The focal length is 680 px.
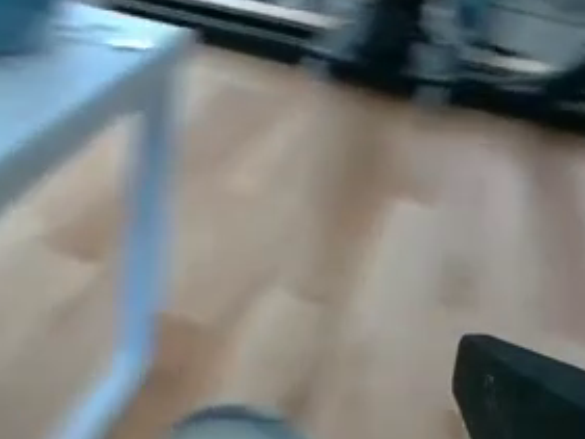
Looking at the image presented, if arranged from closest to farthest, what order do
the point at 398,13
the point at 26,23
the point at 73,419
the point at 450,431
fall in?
1. the point at 26,23
2. the point at 73,419
3. the point at 450,431
4. the point at 398,13

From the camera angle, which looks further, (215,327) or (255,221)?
(255,221)

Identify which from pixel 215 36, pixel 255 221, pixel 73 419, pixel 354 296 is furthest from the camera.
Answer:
pixel 215 36

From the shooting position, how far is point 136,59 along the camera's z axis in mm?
213

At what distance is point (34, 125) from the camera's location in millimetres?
161

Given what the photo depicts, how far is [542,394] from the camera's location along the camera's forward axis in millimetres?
92

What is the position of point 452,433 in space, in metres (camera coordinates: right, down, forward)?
(0.073, 0.100, 0.330)

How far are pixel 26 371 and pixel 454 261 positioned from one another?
28.7 centimetres

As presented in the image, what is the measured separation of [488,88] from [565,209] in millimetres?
164

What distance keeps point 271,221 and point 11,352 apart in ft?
0.67

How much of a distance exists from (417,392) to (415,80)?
0.40m

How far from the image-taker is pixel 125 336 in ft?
0.99

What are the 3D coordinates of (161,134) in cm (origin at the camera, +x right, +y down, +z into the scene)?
(-4.9, -3.2, 24.8)

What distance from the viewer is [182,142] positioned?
1.704 feet

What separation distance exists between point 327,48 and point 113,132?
266 mm

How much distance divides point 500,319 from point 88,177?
27.0cm

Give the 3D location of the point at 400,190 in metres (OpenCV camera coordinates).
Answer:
(0.077, -0.021, 0.533)

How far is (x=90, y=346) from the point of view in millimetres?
312

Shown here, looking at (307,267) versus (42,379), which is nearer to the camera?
(42,379)

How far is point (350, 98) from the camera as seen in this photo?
676 mm

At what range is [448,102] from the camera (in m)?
0.70

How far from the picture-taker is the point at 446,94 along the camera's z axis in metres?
0.69
